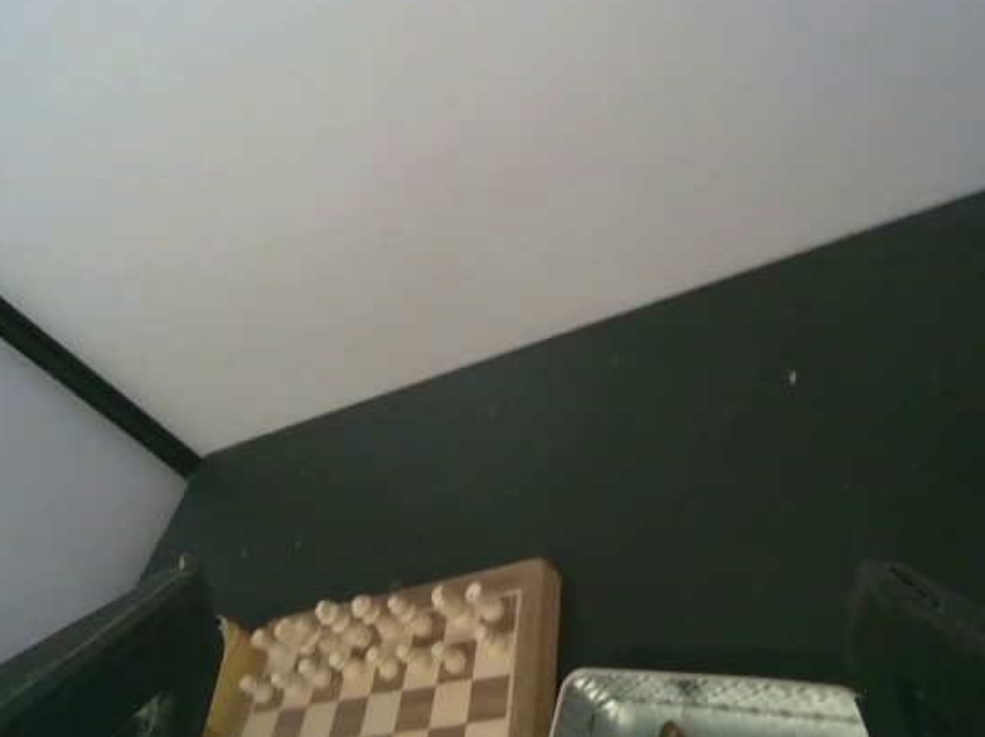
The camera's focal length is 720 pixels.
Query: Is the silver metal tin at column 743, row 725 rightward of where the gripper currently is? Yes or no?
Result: yes
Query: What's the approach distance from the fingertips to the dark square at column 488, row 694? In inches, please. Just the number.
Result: 10.1
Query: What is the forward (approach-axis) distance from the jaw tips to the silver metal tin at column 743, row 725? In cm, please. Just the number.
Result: 20.2
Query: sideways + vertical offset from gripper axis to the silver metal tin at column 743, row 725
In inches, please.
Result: 5.0 to the right, 11.6 down
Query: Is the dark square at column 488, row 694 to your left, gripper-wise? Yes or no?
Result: yes
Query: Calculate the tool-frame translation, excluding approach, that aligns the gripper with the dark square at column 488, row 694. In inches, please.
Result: 0.9 to the left, 13.4 down
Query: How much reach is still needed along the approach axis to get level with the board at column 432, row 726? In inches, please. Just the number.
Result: 9.8
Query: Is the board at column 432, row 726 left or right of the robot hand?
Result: left
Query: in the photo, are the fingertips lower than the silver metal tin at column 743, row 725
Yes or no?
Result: no
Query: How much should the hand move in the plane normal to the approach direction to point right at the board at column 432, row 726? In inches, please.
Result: 2.4 to the left, 14.4 down
